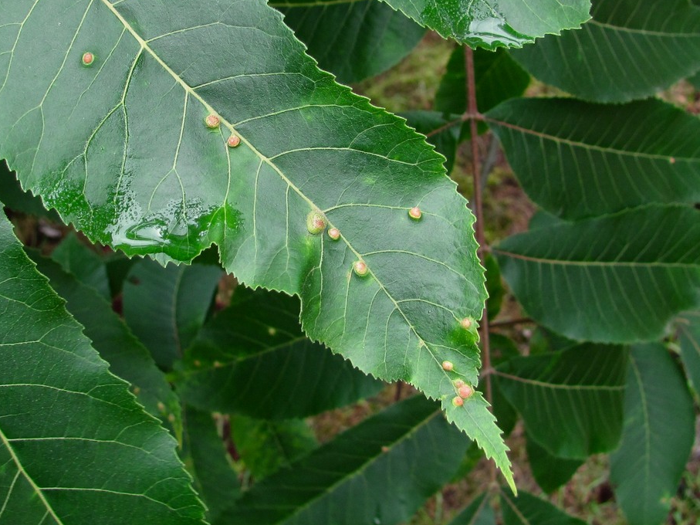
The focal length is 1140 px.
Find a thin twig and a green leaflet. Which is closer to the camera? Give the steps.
Thin twig: pixel (479, 216), depth ≈ 32.1 cm
Green leaflet: pixel (157, 151), depth ≈ 19.8 cm
Comparison: 19.8 < 32.1
Answer: green leaflet
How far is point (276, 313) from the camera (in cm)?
32.2
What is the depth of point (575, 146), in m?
0.310
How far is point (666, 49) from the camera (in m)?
0.300
